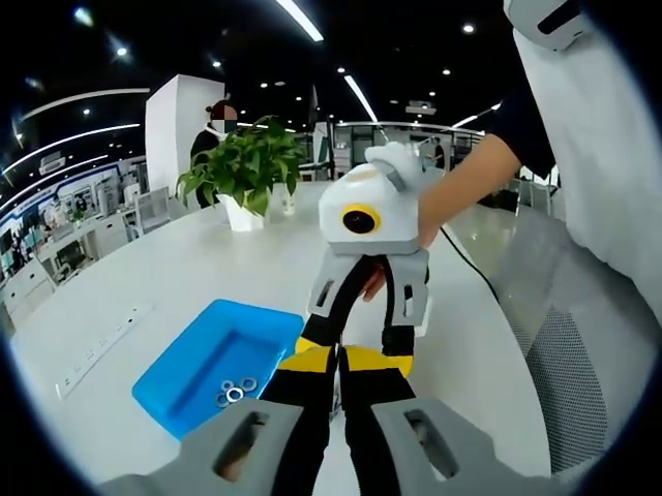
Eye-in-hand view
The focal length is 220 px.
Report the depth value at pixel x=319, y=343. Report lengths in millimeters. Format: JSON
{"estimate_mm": 158}
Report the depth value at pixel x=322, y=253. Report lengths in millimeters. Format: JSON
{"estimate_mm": 472}
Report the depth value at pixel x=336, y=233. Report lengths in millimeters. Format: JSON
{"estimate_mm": 166}
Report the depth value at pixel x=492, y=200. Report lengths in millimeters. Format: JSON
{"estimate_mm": 4006}
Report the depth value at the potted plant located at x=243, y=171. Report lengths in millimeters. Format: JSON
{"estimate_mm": 504}
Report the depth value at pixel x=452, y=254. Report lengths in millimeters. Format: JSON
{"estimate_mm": 441}
